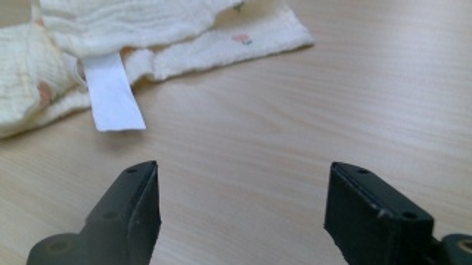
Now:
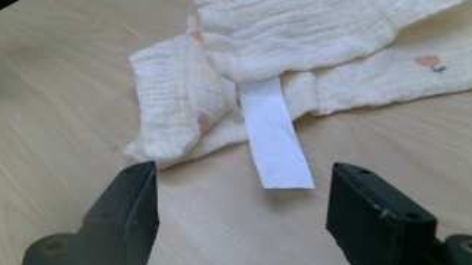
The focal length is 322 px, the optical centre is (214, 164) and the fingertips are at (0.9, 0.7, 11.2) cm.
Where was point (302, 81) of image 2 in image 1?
[139, 55]
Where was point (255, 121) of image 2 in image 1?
[98, 87]
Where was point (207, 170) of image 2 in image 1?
[52, 134]
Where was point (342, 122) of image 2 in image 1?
[175, 85]
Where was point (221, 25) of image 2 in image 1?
[63, 10]
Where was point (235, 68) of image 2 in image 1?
[77, 46]
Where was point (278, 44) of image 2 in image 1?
[118, 28]
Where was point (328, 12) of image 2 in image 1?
[162, 4]
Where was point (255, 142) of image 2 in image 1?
[97, 102]
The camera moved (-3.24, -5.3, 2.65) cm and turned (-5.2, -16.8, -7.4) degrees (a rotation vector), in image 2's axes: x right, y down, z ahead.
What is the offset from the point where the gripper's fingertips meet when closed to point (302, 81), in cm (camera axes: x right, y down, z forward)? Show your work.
Same point in image 1: (139, 55)
Lens distortion: small
Without the rotation = (139, 55) rotated by (5.2, 16.8, 7.4) degrees = (250, 21)
Parallax in y = 21 − 81 = -60 px
Pixels from centre = 21 − 164 = -143 px
Depth = (focal length × move down − pixels from centre × move ahead) / parallax = (322 × (-5.3) − (-143) × 2.65) / (-60) = (-1706.6 − (-378.95)) / (-60) = -1327.65 / (-60) = 22.1 cm
Right of the camera = (x − centre x) × depth / focal length = (302 − 214) × 22.1 / 322 = 6.0 cm
Down from the camera = (y − centre y) × depth / focal length = (81 − 164) × 22.1 / 322 = -5.7 cm
Offset = (right, down, depth) − fingertips = (6.0, -5.7, 22.1) − (0.9, 0.7, 11.2) = (5.1, -6.4, 10.9) cm
If I closed now, would that point be between the fingertips? no
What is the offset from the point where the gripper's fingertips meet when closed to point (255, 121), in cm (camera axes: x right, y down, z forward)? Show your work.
Same point in image 1: (98, 87)
Lens distortion: small
Without the rotation = (98, 87) rotated by (5.2, 16.8, 7.4) degrees = (207, 52)
Parallax in y = 52 − 121 = -69 px
Pixels from centre = 52 − 164 = -112 px
Depth = (focal length × move down − pixels from centre × move ahead) / parallax = (322 × (-5.3) − (-112) × 2.65) / (-69) = (-1706.6 − (-296.8)) / (-69) = -1409.8 / (-69) = 20.4 cm
Right of the camera = (x − centre x) × depth / focal length = (255 − 214) × 20.4 / 322 = 2.6 cm
Down from the camera = (y − centre y) × depth / focal length = (121 − 164) × 20.4 / 322 = -2.7 cm
Offset = (right, down, depth) − fingertips = (2.6, -2.7, 20.4) − (0.9, 0.7, 11.2) = (1.7, -3.4, 9.2) cm
If I closed now, would that point be between the fingertips? no
